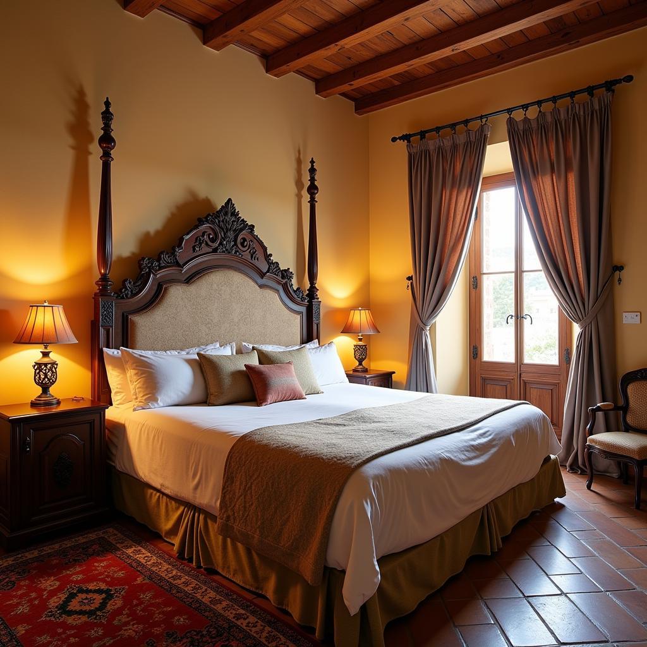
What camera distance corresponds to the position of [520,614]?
2127 millimetres

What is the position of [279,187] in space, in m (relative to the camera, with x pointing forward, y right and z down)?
(4.57, -0.38, -1.19)

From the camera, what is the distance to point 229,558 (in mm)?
2369

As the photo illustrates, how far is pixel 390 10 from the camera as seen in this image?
142 inches

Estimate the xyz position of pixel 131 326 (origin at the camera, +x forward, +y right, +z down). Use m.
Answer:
(3.42, -1.26, 0.02)

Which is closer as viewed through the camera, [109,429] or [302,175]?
[109,429]

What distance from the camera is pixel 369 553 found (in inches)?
72.0

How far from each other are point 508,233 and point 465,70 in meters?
1.49

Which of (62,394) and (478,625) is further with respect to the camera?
(62,394)

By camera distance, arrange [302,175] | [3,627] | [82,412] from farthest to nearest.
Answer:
[302,175] → [82,412] → [3,627]

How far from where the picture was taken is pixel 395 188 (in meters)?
5.22

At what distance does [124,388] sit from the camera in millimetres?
3213

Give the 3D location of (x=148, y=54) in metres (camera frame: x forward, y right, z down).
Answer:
(3.66, -1.23, -1.89)

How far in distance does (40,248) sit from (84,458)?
4.23 ft

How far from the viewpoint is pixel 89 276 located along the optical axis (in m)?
3.37

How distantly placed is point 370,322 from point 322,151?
1689 mm

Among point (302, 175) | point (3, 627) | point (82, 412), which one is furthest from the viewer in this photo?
point (302, 175)

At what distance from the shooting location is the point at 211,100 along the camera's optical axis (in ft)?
13.3

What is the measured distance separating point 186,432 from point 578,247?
3.20 metres

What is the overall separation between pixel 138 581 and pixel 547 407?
368 centimetres

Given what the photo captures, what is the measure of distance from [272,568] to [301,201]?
3.38 metres

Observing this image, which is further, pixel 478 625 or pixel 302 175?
pixel 302 175

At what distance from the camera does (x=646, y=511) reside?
10.6 feet
